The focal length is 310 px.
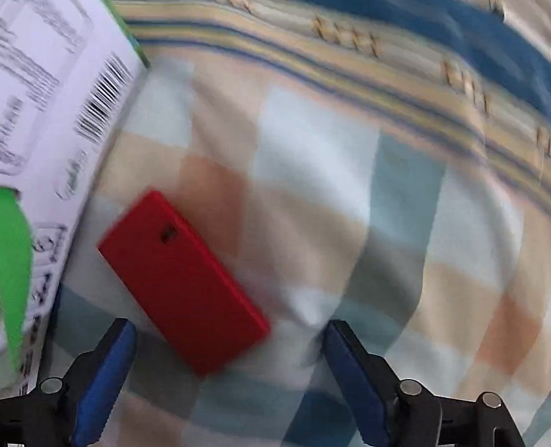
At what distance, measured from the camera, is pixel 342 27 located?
9.7 centimetres

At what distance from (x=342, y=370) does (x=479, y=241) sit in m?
0.068

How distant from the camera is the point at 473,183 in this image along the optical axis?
0.096 meters

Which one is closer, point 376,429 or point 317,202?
point 376,429

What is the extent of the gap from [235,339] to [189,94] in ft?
0.290

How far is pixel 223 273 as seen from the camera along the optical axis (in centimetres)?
9.9

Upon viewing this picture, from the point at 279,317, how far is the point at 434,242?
0.062m

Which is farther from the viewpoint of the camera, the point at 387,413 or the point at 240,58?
the point at 240,58

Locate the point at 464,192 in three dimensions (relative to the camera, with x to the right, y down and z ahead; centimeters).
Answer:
(7.0, -1.2, 9.7)

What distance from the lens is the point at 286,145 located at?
10.3 cm

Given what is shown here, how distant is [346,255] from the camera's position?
4.06 inches

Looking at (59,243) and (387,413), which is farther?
(59,243)

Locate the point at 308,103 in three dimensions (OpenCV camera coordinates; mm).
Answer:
(13, -42, 103)

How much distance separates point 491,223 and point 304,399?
9.8 cm

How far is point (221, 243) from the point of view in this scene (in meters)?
0.105

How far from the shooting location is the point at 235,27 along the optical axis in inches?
3.95

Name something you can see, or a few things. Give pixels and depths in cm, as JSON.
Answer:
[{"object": "checked cloth", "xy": [356, 213], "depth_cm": 10.2}, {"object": "red rectangular block", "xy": [183, 279], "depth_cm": 9.8}]

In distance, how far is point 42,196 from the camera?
7.7 cm
